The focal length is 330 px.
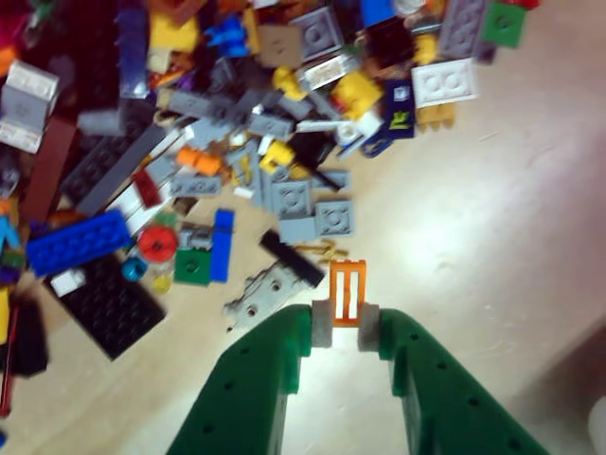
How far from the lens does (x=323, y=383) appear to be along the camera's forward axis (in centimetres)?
20.7

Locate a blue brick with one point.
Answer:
[77,242]

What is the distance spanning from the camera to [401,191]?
18.6 cm

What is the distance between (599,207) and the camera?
0.590 feet

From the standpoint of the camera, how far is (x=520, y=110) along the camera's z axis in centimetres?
17.4

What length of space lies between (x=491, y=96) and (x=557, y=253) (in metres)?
0.10

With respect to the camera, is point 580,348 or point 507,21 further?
point 580,348

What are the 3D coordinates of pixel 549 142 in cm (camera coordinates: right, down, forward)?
(13.3, -4.8, 17.6)

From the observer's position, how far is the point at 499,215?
18.6 cm

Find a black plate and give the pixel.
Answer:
(112, 304)

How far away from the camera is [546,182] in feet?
0.59

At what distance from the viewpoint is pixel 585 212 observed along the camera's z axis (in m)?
0.18

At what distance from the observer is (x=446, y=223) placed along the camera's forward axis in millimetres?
189

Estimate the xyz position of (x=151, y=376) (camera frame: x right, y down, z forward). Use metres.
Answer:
(-0.090, 0.087, 0.197)

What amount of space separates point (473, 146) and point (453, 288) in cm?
8.2

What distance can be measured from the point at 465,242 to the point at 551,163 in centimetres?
6.0

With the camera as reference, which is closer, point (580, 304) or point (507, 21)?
point (507, 21)

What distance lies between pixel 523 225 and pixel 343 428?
6.50 inches
